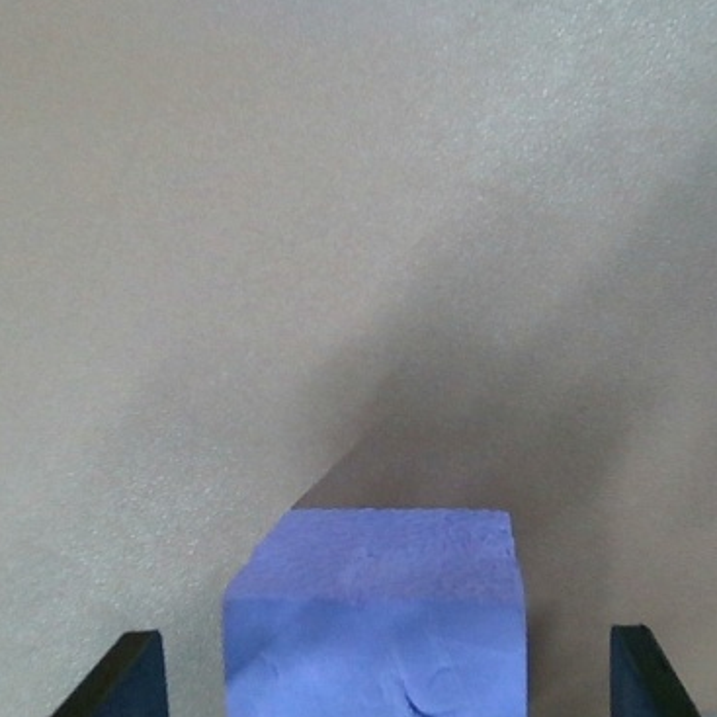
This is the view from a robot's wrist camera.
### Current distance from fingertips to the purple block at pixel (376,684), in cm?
approx 1.4 cm

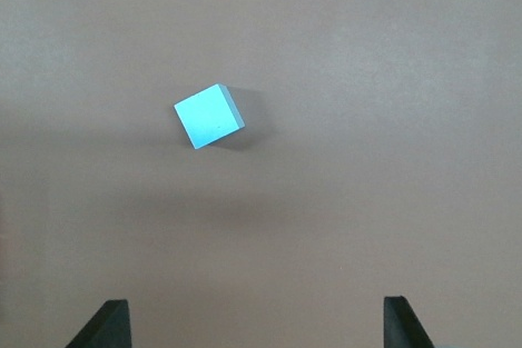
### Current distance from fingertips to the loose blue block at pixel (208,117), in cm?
approx 36.4 cm

